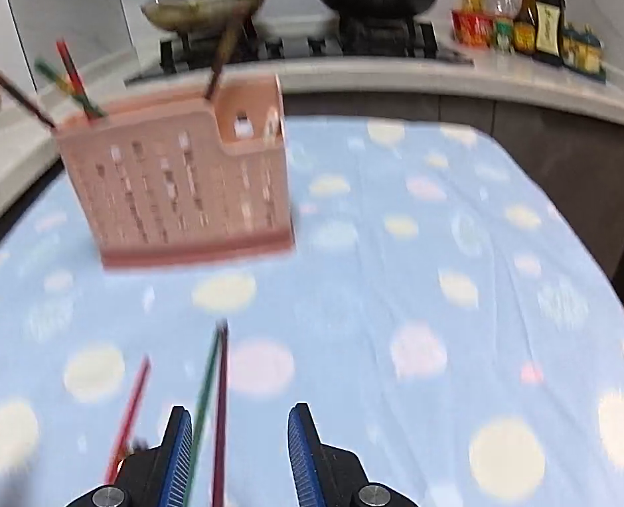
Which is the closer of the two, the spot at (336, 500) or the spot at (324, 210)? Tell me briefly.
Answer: Pretty sure it's the spot at (336, 500).
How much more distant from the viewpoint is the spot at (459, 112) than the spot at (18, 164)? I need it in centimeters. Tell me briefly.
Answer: Around 26.5 centimeters deeper.
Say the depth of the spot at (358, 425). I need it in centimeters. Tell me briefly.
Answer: Its depth is about 22.8 centimeters.
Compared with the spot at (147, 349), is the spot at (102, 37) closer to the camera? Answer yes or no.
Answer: no
